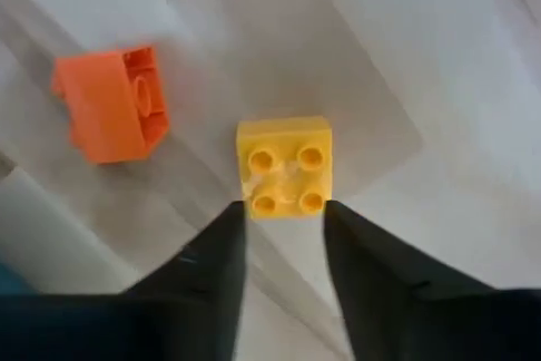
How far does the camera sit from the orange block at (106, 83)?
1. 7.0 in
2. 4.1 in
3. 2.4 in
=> 2
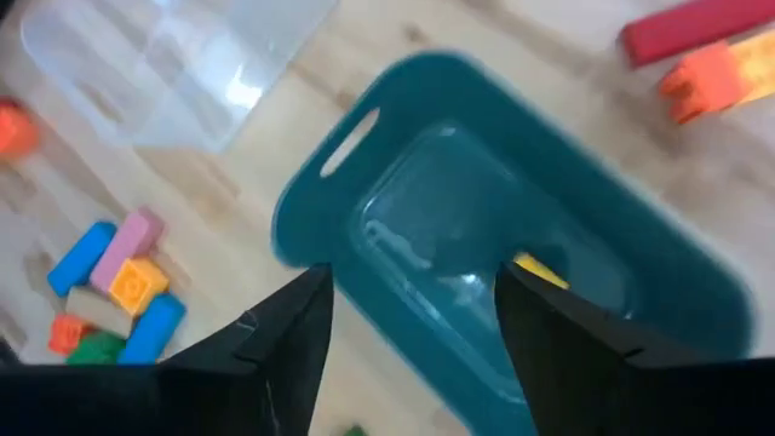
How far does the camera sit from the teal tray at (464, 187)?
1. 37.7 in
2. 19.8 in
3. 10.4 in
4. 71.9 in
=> 3
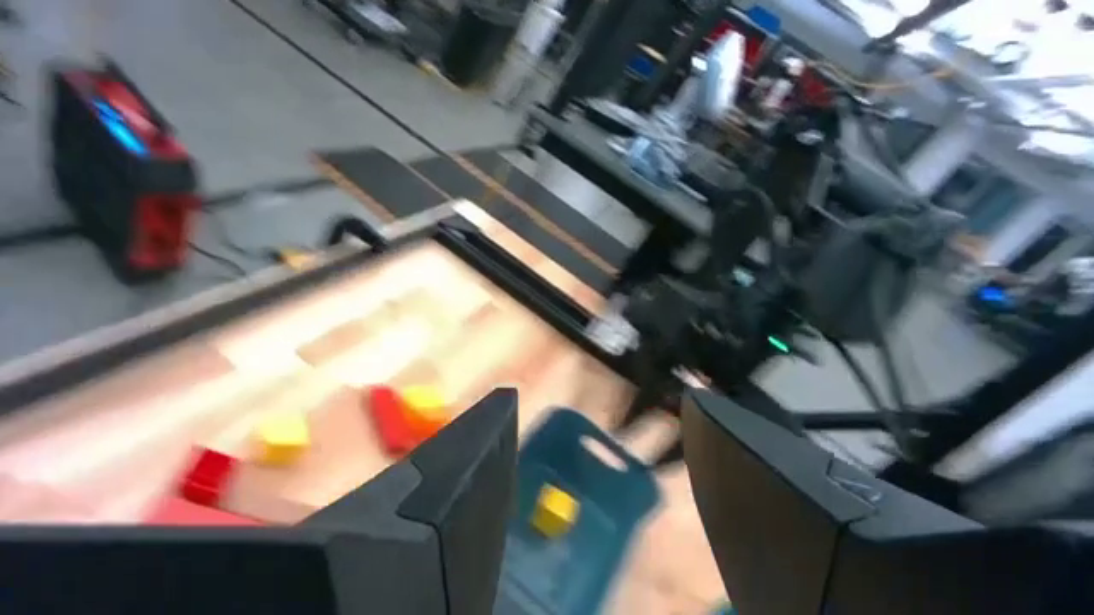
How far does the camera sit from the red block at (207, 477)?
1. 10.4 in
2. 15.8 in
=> 2
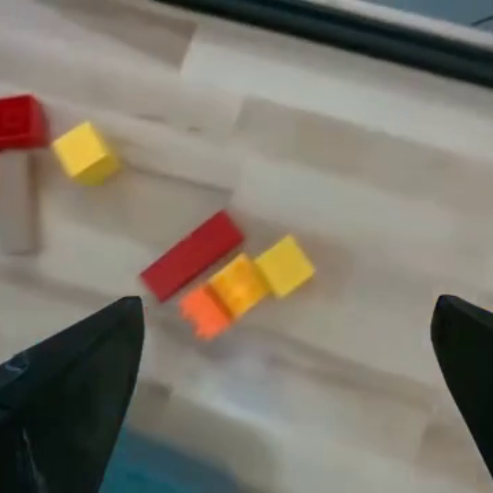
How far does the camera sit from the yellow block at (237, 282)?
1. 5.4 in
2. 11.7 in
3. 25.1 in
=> 2
